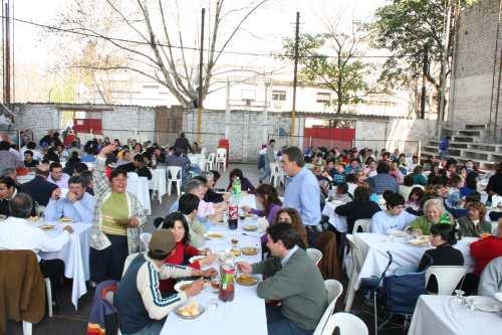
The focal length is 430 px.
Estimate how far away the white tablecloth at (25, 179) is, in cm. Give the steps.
Edge pixels: (16, 180), (35, 176)
Physical span ≈ 37.5 cm
Span in the image = √((35 − 16)² + (180 − 176)²) = 19 px
Depth = focal length × physical span / span in the image = 430 × 37.5 / 19 = 848.7 cm
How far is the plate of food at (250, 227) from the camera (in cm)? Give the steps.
Edge pixels: (242, 228), (257, 228)
Physical span ≈ 19.1 cm
Span in the image = 257 − 242 = 15 px
Depth = focal length × physical span / span in the image = 430 × 19.1 / 15 = 547.5 cm
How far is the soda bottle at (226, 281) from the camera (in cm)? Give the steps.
Edge pixels: (228, 265), (225, 302)
Physical span ≈ 27.6 cm
Span in the image = √((228 − 225)² + (302 − 265)²) = 37 px
Depth = focal length × physical span / span in the image = 430 × 27.6 / 37 = 320.8 cm
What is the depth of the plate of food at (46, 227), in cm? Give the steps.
Edge pixels: (39, 226), (54, 227)
Physical span ≈ 18.6 cm
Span in the image = √((54 − 39)² + (227 − 226)²) = 15 px
Depth = focal length × physical span / span in the image = 430 × 18.6 / 15 = 533.2 cm
